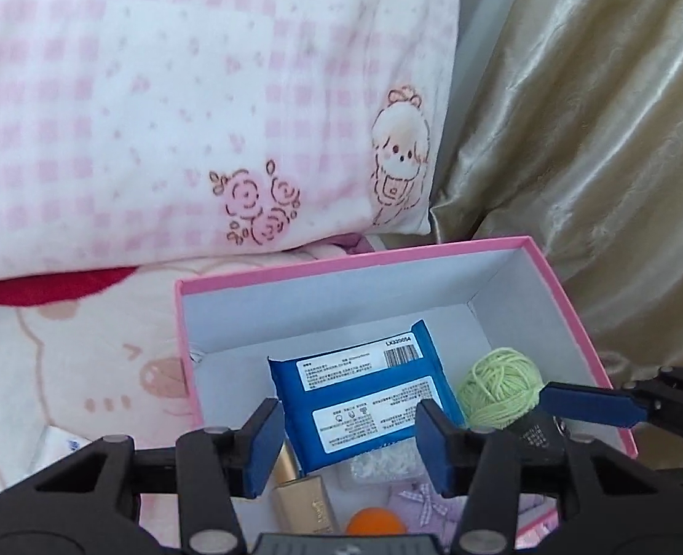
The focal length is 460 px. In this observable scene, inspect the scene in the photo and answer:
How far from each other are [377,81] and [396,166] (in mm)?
89

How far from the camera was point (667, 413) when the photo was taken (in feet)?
0.553

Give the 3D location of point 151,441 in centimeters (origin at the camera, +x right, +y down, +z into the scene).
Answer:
(-13.7, 11.6, 29.5)

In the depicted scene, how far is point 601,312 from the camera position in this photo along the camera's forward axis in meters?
0.590

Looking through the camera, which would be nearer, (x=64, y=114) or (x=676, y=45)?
(x=64, y=114)

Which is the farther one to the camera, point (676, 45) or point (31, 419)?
point (676, 45)

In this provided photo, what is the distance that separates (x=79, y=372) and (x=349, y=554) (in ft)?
1.041

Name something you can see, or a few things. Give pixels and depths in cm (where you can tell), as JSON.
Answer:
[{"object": "green yarn ball", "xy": [501, 380], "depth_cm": 32.3}, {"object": "small white packet", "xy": [57, 446]}, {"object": "blue packet", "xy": [363, 394], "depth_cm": 31.2}, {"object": "soft bedding", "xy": [2, 353], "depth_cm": 28.4}, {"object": "gold tube", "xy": [307, 495], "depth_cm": 27.8}]

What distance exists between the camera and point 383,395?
0.315 meters

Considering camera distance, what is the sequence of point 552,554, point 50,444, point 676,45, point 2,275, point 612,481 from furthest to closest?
point 676,45
point 2,275
point 50,444
point 612,481
point 552,554

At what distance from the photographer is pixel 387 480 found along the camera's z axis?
30.6cm

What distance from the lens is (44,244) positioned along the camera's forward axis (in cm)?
28.6

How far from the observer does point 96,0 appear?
24.4 cm

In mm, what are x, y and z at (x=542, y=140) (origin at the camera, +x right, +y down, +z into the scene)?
(295, -206, 613)

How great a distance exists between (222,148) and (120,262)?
0.410ft

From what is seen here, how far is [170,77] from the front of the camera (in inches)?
12.06

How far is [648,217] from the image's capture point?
1.688ft

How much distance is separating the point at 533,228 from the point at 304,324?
41.6 cm
